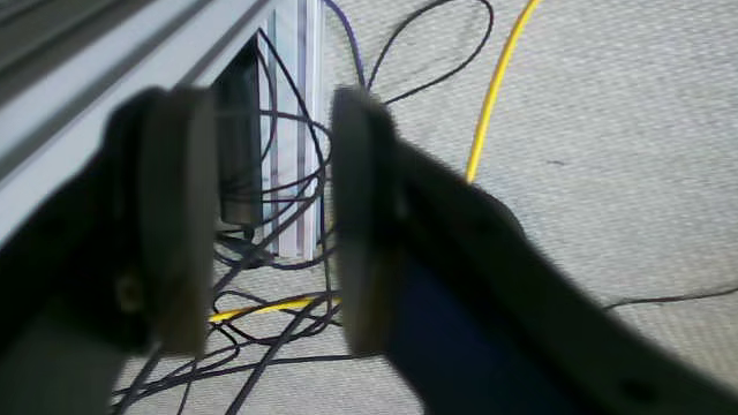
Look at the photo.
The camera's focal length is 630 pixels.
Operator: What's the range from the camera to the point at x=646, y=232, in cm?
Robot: 81.0 cm
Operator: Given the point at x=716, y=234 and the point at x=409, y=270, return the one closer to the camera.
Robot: the point at x=409, y=270
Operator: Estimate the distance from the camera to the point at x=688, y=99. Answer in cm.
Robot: 71.8 cm
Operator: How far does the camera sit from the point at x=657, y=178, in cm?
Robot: 77.1 cm
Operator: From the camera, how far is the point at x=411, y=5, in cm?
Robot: 68.3 cm
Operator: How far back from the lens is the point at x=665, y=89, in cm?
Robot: 71.5 cm
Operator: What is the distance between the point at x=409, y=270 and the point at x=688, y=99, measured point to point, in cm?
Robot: 72.1 cm
